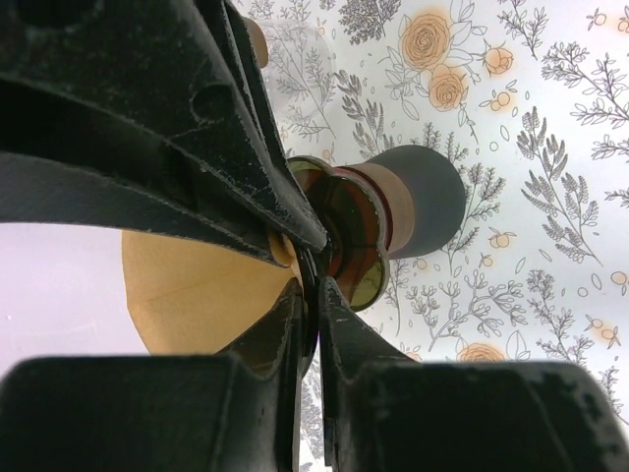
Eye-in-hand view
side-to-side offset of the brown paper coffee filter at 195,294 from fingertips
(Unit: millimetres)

Left by 56mm

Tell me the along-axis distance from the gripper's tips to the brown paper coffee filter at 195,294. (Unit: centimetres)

Approx. 1.4cm

